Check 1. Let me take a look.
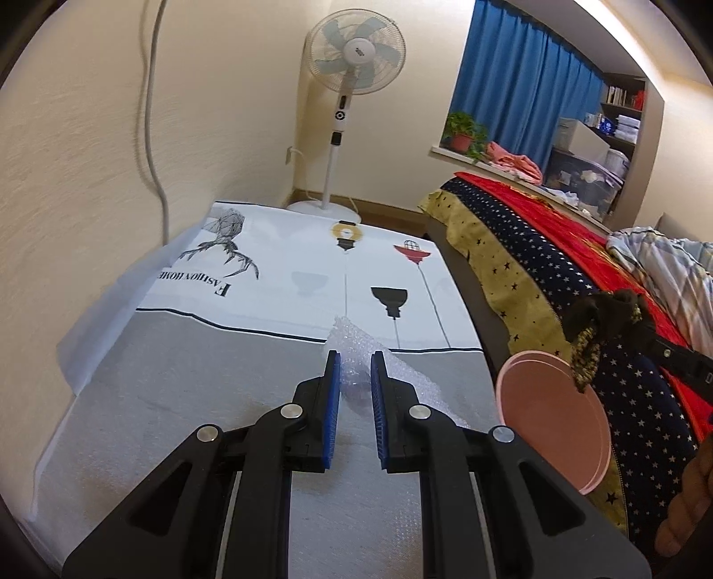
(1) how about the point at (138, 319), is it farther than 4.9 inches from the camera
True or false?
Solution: True.
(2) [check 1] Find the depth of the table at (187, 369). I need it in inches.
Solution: Roughly 9.2 inches.
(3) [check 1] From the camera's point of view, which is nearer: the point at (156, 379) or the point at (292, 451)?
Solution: The point at (292, 451).
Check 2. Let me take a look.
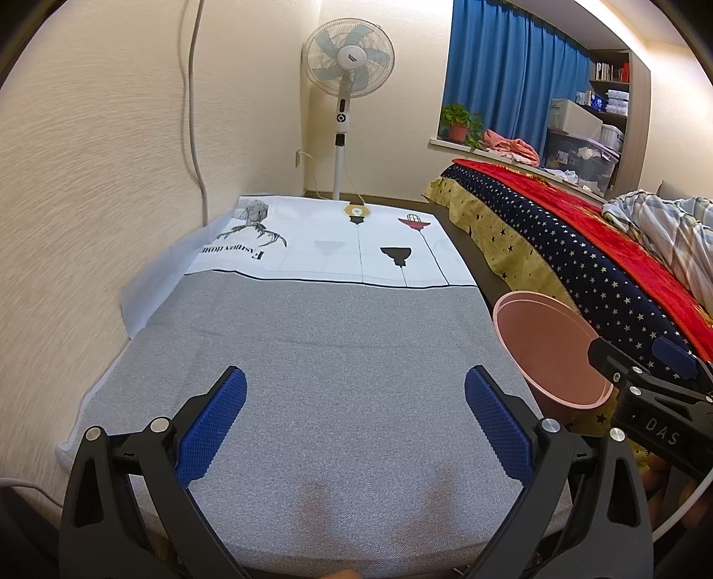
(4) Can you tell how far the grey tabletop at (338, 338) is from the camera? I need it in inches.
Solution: Roughly 12.0 inches.
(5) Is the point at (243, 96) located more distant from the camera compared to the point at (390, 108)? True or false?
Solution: False.
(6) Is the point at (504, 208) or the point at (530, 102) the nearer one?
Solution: The point at (504, 208).
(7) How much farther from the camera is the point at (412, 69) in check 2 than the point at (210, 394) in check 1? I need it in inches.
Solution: 37.6 inches.
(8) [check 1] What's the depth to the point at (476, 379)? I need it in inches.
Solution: Roughly 11.7 inches.
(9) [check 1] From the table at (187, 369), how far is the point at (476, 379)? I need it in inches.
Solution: Roughly 12.8 inches.
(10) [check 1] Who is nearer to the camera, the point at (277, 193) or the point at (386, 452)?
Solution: The point at (386, 452).
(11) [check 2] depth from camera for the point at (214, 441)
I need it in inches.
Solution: Roughly 2.9 inches.
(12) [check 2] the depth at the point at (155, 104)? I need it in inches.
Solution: Roughly 8.5 inches.
